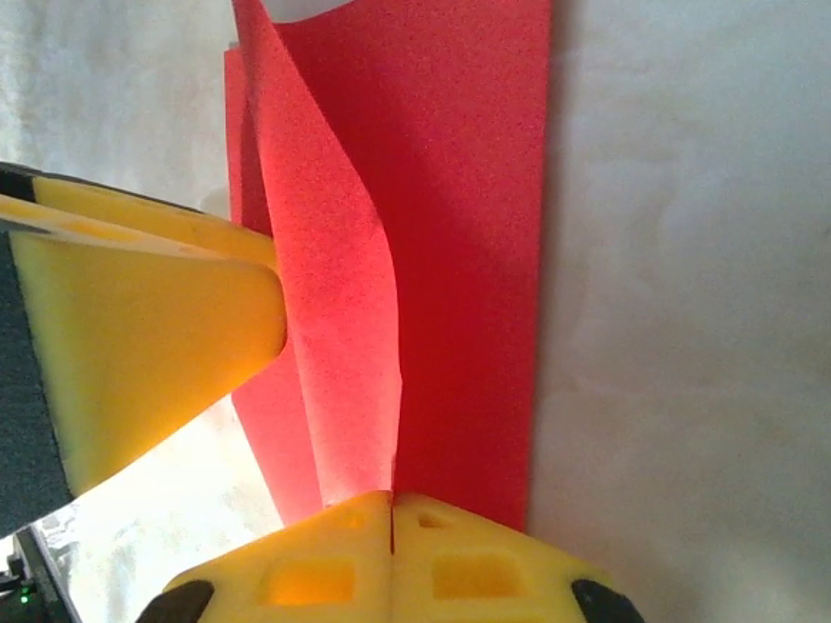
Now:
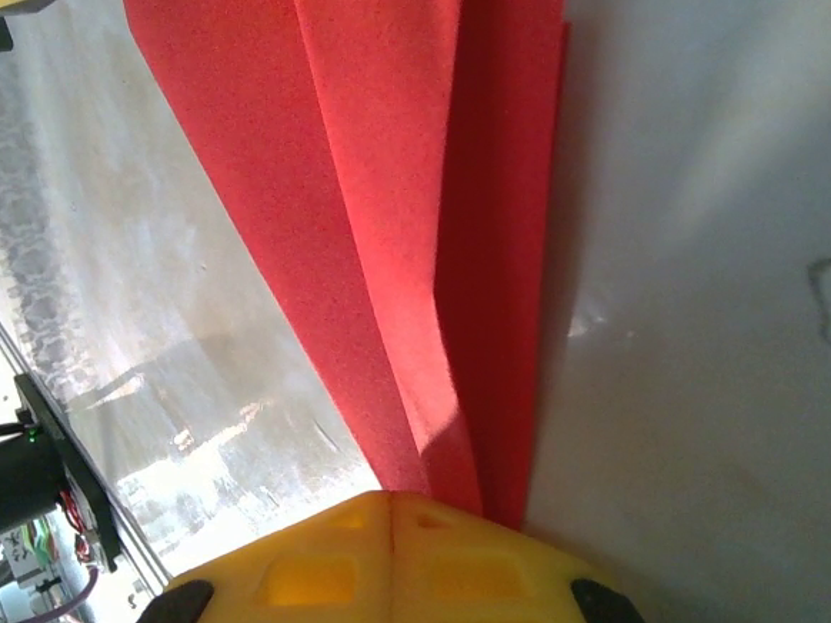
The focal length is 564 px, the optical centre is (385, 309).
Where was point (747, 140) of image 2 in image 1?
out of view
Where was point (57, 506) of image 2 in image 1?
out of view
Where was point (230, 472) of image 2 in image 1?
out of view
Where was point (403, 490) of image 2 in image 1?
on the gripper
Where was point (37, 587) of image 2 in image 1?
out of view
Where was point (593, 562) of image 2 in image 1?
on the gripper
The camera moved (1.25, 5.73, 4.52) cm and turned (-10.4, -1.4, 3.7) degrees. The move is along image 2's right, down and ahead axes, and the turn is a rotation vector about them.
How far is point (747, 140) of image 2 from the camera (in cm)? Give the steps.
Match in image 1: out of view, so can't triangulate
Estimated depth: about 4.7 cm
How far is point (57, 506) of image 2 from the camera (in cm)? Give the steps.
Match in image 1: out of view, so can't triangulate
Estimated depth: about 40.8 cm
